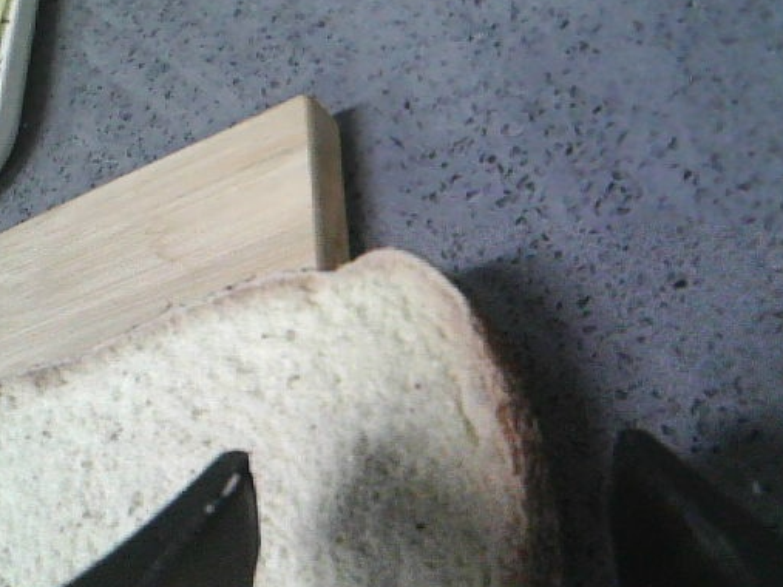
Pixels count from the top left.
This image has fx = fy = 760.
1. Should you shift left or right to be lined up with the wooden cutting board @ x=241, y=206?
left
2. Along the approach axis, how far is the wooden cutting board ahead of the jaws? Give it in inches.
4
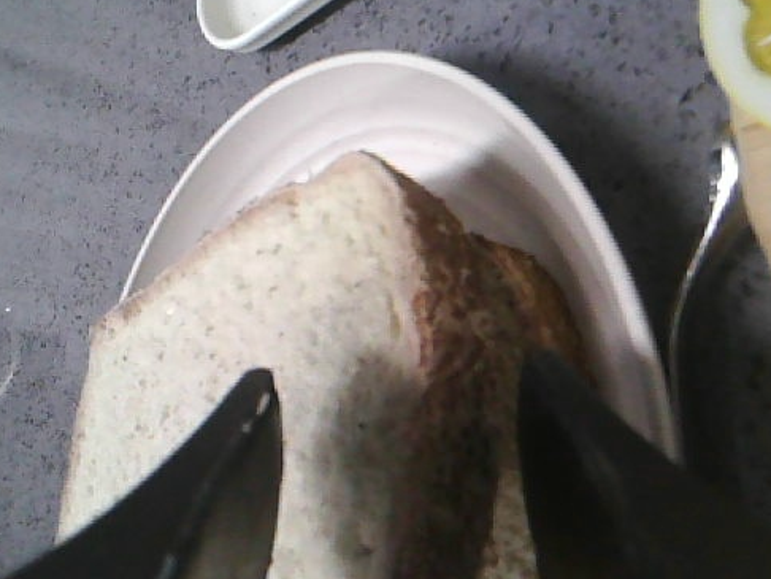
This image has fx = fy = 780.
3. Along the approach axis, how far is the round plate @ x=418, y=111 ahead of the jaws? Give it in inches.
3
